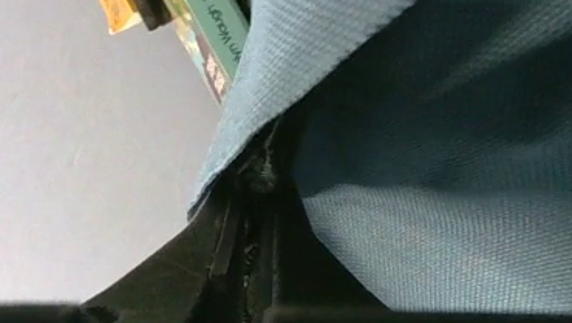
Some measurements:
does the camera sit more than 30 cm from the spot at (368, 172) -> no
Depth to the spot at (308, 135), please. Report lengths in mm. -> 144 mm
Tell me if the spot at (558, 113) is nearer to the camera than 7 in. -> yes
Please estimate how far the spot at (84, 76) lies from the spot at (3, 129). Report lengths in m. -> 0.109 m
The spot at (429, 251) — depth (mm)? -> 137 mm
